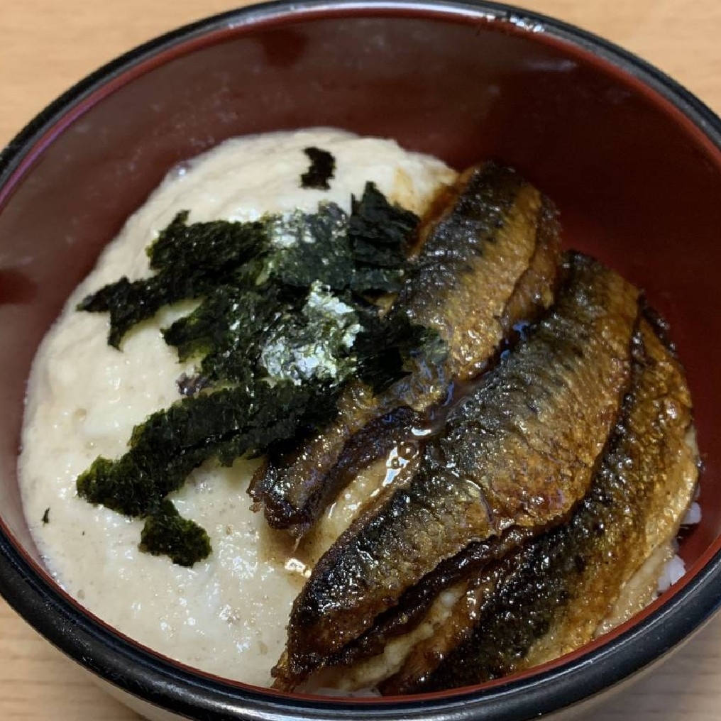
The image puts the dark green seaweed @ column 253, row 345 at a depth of 20.6 centimeters.
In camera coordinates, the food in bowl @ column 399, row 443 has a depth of 20.1 centimeters.
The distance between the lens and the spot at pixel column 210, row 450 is 19.9 centimeters.
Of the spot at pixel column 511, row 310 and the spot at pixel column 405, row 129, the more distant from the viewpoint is the spot at pixel column 405, row 129.
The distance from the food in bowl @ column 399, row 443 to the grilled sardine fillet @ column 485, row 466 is 1.7 centimeters.
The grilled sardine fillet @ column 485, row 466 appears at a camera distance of 19.2 centimeters.
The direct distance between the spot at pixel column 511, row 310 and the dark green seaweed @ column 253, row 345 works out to 4.9 centimeters.
